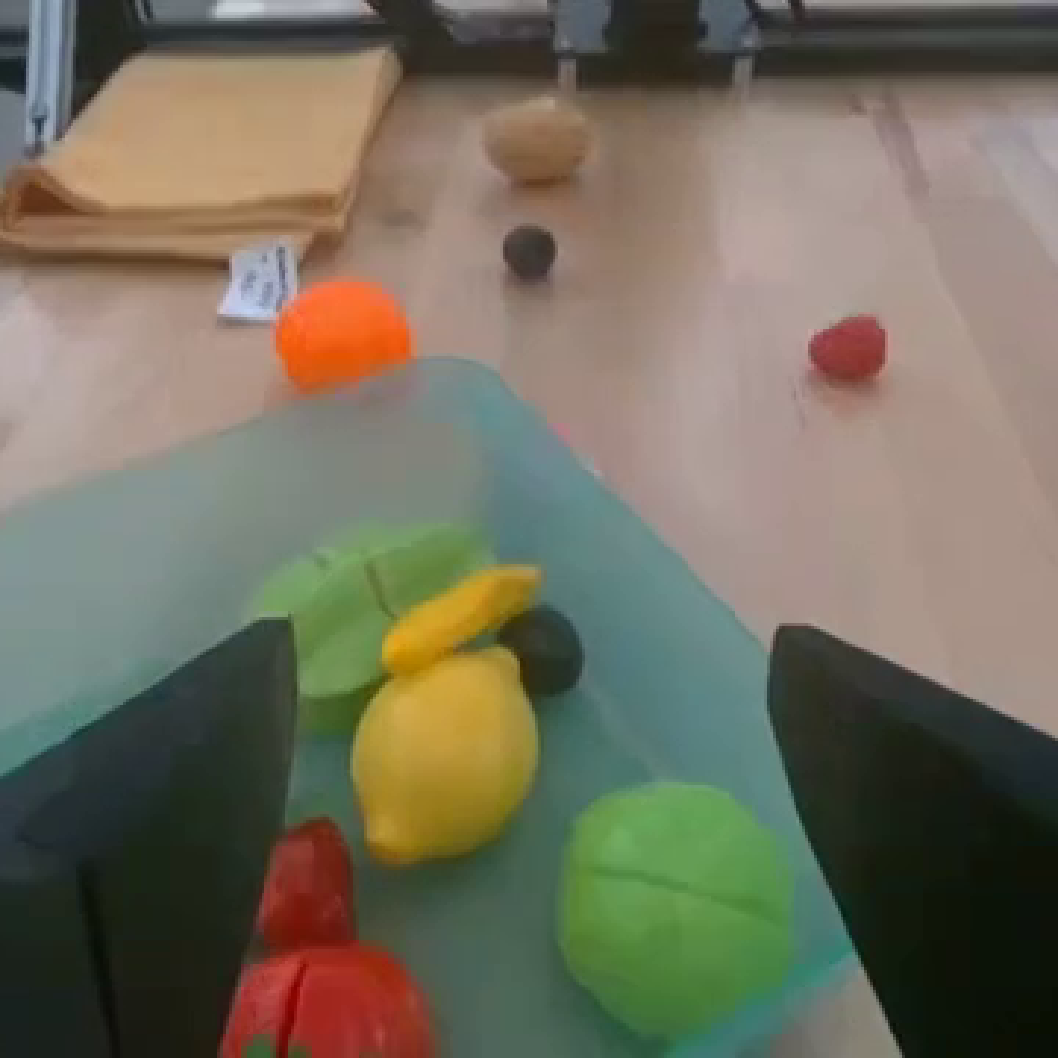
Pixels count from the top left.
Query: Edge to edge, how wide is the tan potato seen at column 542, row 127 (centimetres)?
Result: about 5.2 cm
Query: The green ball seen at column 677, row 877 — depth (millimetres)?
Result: about 183 mm
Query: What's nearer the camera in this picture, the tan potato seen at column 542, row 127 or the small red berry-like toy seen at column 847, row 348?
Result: the small red berry-like toy
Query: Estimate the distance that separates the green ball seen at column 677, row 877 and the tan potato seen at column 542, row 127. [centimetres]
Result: about 39.8 cm
